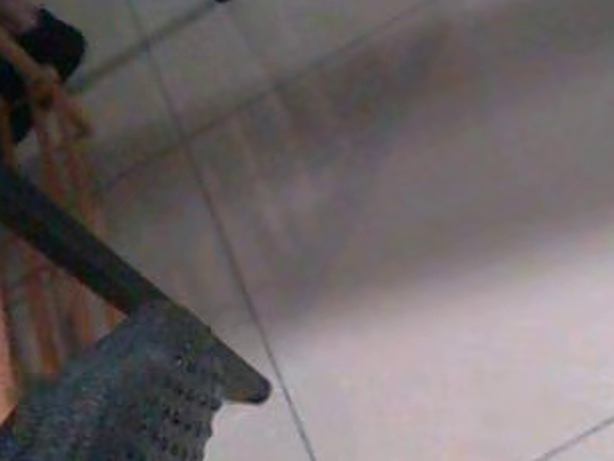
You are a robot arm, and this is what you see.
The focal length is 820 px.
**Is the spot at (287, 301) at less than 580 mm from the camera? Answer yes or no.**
No

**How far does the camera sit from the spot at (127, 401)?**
7.7 cm or so.

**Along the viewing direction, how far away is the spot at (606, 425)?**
Approximately 59.9 cm.

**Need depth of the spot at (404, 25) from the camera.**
About 88.7 cm from the camera.

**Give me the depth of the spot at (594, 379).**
Depth: 62.1 cm.

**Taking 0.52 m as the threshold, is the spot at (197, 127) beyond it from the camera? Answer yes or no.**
Yes

